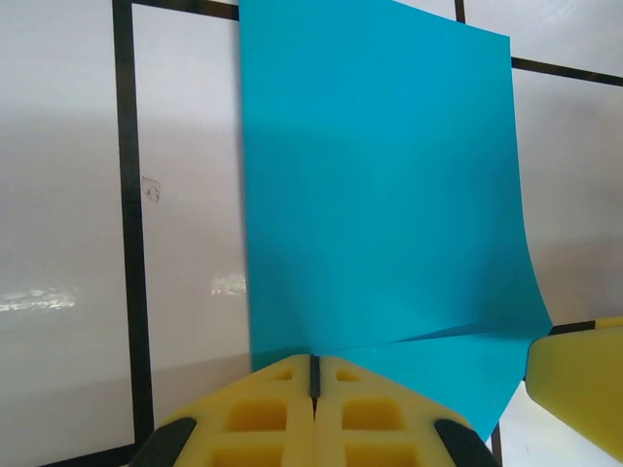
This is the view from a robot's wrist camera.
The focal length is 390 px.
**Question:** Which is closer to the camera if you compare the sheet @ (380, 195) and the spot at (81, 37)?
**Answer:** It looks like the spot at (81, 37) is nearer.

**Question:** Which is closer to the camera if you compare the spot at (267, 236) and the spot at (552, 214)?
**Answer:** It looks like the spot at (267, 236) is nearer.

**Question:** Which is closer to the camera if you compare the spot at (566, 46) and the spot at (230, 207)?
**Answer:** It looks like the spot at (230, 207) is nearer.

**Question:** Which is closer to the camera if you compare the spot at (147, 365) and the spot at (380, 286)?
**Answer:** It looks like the spot at (147, 365) is nearer.

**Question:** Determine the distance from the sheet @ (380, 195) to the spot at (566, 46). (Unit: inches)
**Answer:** About 4.1 inches apart.

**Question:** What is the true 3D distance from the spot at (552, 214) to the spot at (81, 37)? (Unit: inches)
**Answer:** Around 5.9 inches, point to point.

